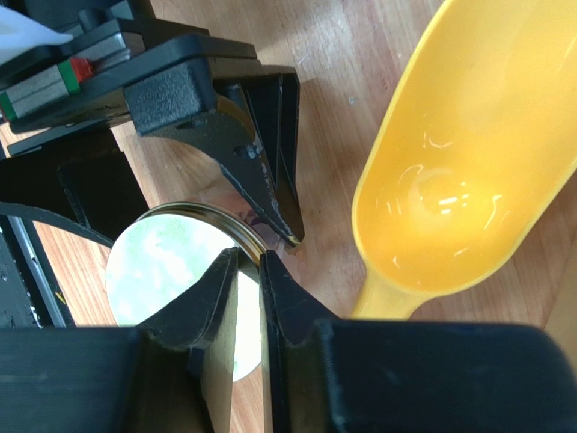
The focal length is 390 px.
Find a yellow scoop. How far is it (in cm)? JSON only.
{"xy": [518, 76], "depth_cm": 12.1}
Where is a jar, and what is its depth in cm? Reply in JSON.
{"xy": [165, 250], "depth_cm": 16.1}
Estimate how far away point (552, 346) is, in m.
0.033
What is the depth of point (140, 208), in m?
0.213
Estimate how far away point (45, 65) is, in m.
0.100
